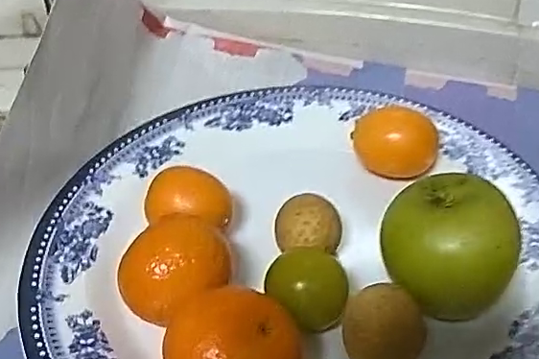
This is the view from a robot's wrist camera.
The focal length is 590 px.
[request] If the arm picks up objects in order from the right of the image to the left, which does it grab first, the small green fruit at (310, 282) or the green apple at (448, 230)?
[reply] the green apple
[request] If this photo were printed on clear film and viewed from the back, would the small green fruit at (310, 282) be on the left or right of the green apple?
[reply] right
